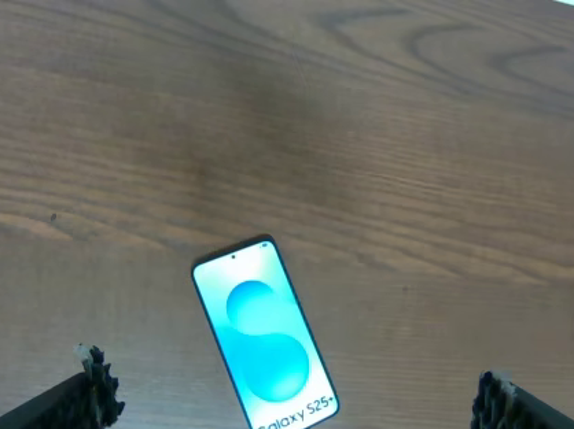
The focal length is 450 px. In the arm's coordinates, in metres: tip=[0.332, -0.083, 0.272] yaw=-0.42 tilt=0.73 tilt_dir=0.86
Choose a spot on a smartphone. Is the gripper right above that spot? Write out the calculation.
Smartphone: at (275, 368)
Going straight down, the gripper lands at: (206, 368)
Error right in the picture: about 0.055 m
Error up in the picture: about 0.000 m
Picture right, in the arm's axes = (cos(yaw), sin(yaw)) = (cos(-0.42), sin(-0.42)) = (0.913, -0.408)
Picture up, in the arm's axes = (-sin(yaw), cos(yaw)) = (0.408, 0.913)
Move = error right * picture right + error up * picture up = 0.055 * (0.913, -0.408) + 0.000 * (0.408, 0.913) = (0.050, -0.022) m
Target = tip + move = (0.332, -0.083) + (0.050, -0.022) = (0.382, -0.105) m
Length of the move = sqrt(0.050^2 + (-0.022)^2) = 0.055 m
Lined up (within 0.02 m)? 0.055 >= 0.02, so no
